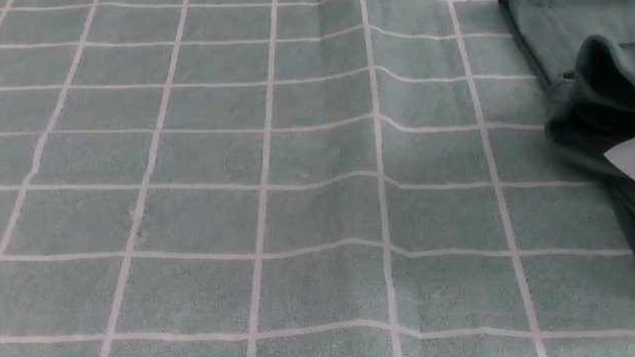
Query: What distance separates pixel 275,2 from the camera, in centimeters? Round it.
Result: Around 48 cm.
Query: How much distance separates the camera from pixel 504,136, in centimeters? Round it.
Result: It's roughly 38 cm from the lens.
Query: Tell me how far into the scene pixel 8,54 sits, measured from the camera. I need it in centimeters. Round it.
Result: Estimated at 45 cm.
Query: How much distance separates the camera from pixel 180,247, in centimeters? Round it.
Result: It's roughly 33 cm from the lens.
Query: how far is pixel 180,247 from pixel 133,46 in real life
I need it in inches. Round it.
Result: I get 6 in.
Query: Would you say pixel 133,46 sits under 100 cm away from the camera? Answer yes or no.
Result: Yes.
